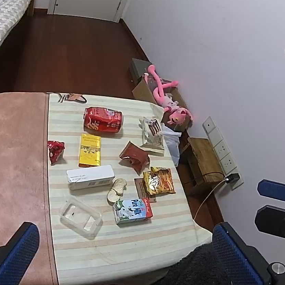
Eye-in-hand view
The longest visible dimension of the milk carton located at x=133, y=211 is 9.3 centimeters.
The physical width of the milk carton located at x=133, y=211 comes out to 5.7 centimeters.
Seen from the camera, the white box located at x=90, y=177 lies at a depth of 48.2 centimeters.
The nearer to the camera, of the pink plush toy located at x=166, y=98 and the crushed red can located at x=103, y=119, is the crushed red can.
